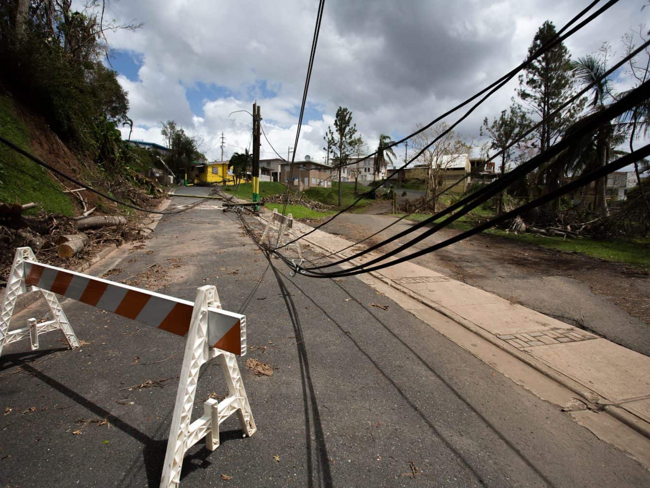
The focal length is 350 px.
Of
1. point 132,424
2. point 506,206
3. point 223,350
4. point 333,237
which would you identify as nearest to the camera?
point 223,350

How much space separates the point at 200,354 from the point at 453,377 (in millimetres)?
2559

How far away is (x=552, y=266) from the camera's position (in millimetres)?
9158

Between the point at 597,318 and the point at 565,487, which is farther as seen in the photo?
the point at 597,318

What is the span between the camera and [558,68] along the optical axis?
21.6 meters

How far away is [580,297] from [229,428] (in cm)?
659

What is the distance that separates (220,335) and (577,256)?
38.3 feet

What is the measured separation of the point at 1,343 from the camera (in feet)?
9.93

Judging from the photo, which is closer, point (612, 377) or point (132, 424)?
point (132, 424)

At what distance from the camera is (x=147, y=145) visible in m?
69.7

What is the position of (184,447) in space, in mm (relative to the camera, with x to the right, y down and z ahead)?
(-807, 1166, 1951)

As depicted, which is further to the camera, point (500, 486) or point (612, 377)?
point (612, 377)

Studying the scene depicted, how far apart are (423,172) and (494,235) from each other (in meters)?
46.0

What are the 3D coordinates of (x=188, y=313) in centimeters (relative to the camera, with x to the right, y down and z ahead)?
(-85, 43, 212)

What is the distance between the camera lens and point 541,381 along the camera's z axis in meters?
3.54

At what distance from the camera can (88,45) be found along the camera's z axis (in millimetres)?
16623

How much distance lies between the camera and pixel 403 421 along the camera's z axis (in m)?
2.76

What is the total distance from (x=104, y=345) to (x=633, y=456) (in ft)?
15.5

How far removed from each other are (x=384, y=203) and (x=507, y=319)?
119ft

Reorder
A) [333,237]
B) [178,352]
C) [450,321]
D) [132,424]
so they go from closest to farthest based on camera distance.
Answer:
[132,424] < [178,352] < [450,321] < [333,237]

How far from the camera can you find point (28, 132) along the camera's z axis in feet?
36.9

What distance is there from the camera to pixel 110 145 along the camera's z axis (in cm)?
1780

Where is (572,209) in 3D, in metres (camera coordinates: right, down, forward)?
(10.86, -1.53, 15.79)
